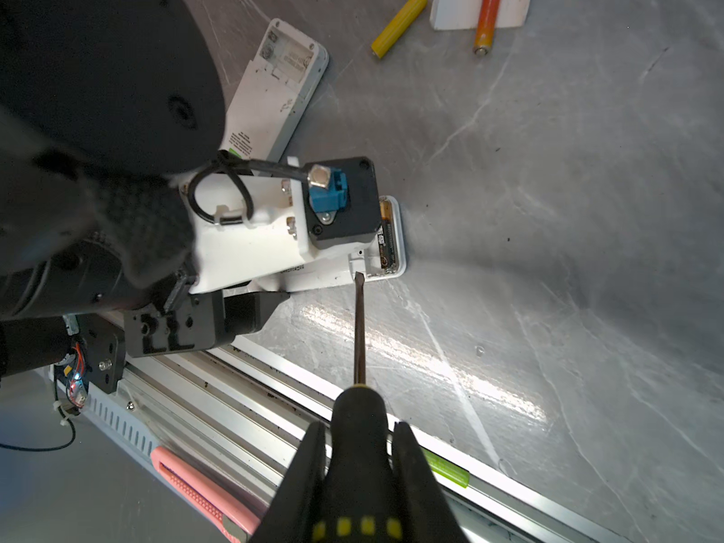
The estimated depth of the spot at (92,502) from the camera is 37 cm.
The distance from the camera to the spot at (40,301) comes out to 10 cm.
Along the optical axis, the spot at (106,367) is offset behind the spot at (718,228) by 18 cm.
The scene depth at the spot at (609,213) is 17 cm.
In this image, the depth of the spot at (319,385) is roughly 26 cm.
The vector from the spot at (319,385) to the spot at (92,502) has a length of 36 cm.
